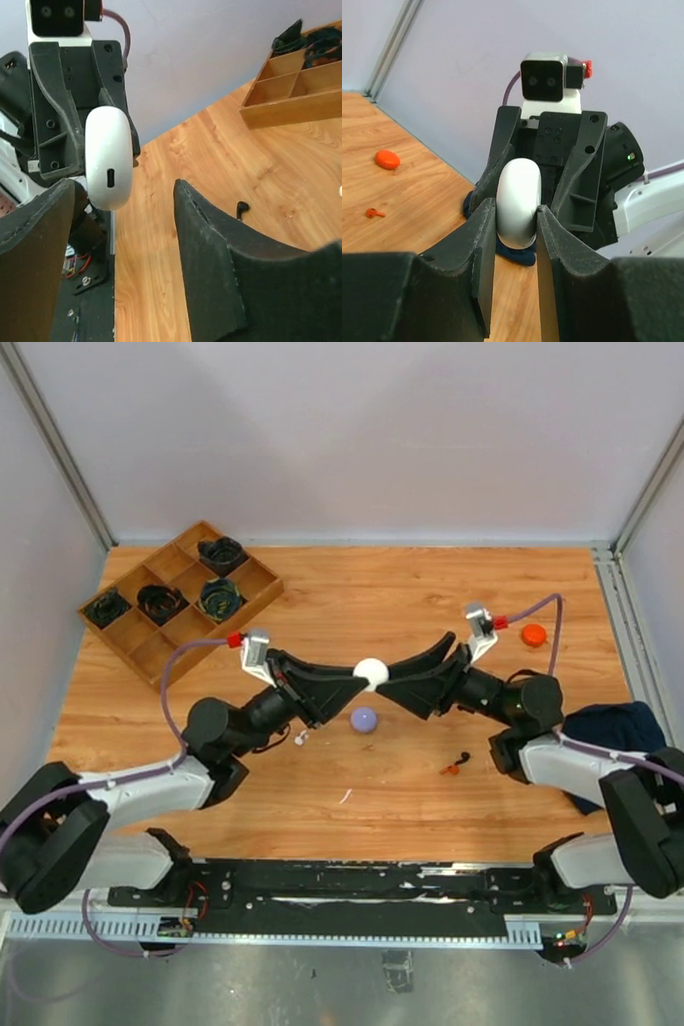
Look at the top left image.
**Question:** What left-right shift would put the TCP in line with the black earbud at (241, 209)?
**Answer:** Right: 156 mm

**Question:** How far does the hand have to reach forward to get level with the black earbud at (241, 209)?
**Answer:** Roughly 140 mm

